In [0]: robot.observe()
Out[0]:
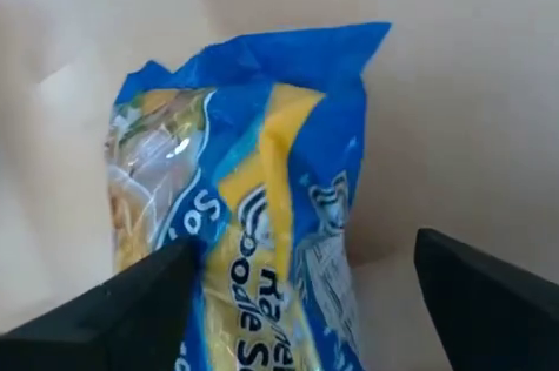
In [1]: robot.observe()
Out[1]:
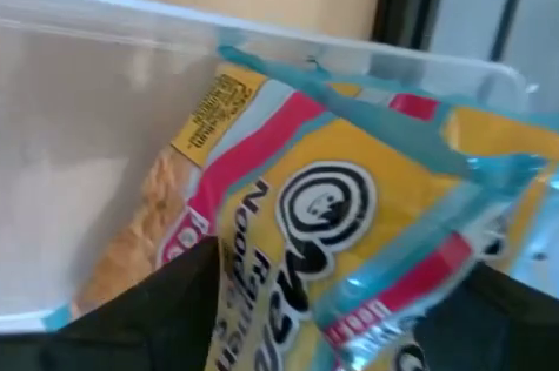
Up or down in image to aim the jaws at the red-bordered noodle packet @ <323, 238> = up
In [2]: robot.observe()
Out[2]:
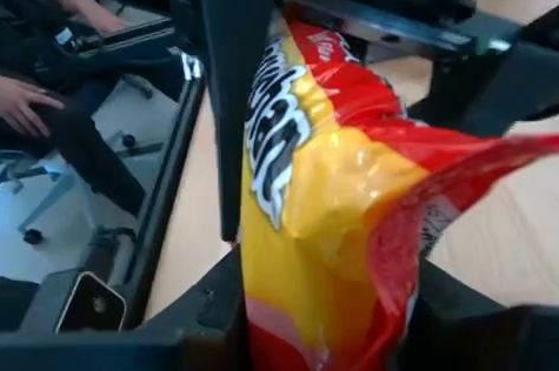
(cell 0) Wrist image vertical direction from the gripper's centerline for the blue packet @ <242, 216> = up
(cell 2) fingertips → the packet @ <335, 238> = 5.5 centimetres
